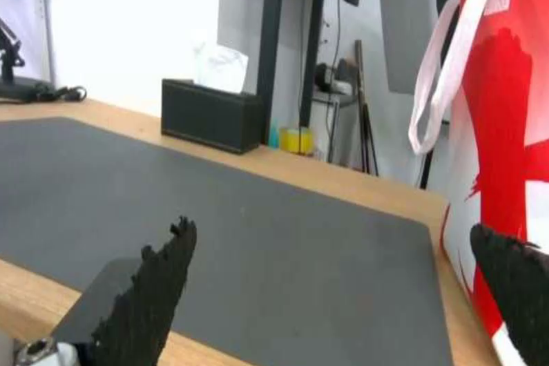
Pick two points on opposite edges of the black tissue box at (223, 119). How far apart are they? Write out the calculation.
Physical span ≈ 23.6 cm
Opposite edges: (162, 106), (261, 127)
Span in the image = √((261 - 162)² + (127 - 106)²) = 101 px
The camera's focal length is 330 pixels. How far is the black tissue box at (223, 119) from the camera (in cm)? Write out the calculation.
Depth = focal length × physical span / span in the image = 330 × 23.6 / 101 = 77.1 cm
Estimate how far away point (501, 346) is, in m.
0.277
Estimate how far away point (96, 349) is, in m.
0.073
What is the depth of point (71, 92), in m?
0.915
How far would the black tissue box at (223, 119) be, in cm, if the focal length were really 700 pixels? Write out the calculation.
Depth = focal length × physical span / span in the image = 700 × 23.6 / 101 = 163.6 cm
